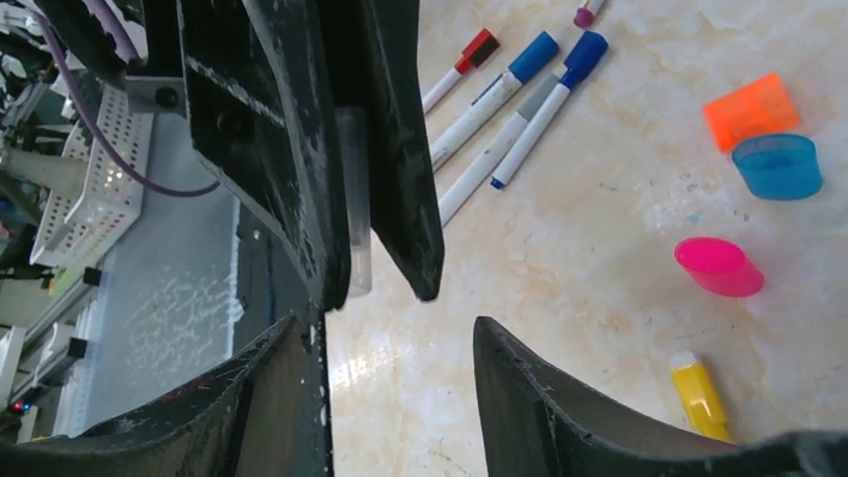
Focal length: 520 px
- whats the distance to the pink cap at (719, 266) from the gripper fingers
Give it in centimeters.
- About 13.5 centimeters
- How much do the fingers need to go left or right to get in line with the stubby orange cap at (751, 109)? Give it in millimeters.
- Right: 156 millimeters
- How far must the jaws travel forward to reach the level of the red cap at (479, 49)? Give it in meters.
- About 0.264 meters
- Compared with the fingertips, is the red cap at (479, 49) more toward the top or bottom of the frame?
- Top
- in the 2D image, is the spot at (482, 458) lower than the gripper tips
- Yes
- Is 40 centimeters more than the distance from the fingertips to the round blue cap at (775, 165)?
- Yes
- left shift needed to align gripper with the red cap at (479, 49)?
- No
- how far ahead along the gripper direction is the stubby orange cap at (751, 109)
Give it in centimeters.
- About 11.1 centimeters
